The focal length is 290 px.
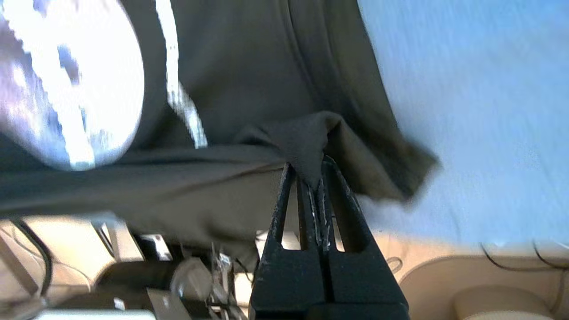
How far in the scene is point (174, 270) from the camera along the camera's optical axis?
520 mm

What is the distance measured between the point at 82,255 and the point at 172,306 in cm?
108.2

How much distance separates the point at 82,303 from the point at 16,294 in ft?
3.949

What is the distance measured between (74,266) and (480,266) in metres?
1.575

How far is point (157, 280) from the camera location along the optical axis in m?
0.502

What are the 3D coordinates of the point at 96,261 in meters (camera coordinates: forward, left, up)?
(1.217, 0.802, -0.419)

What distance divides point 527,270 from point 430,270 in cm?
25.7

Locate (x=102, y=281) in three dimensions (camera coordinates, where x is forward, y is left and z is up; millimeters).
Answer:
(515, 330, -214)

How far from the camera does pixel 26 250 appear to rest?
1234 mm

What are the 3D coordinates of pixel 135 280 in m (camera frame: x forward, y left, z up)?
(0.504, 0.264, -0.207)

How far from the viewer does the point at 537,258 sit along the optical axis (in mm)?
799

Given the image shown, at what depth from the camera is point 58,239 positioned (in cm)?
118.9

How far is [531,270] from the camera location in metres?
0.819

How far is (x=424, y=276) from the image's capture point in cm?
90.4

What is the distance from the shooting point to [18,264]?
1.247 metres

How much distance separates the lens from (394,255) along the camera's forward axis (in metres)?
0.922
